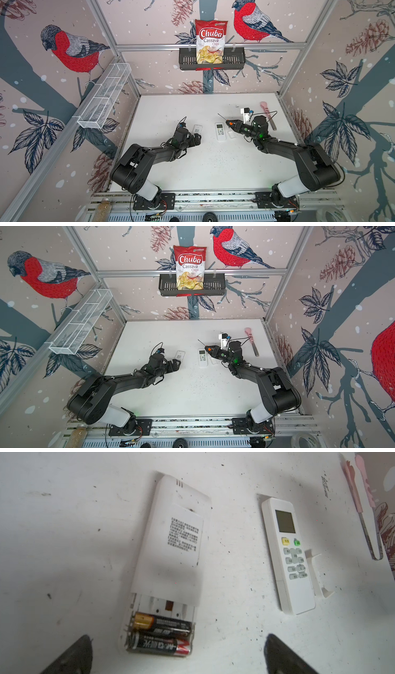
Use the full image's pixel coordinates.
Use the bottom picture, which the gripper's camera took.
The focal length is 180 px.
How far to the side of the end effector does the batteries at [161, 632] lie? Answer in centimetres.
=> left 1.0cm
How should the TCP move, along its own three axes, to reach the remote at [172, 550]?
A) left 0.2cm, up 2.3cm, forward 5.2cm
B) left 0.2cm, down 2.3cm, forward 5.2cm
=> A) left 0.2cm, up 2.3cm, forward 5.2cm
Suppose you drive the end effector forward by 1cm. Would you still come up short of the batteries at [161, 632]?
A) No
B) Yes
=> B) Yes
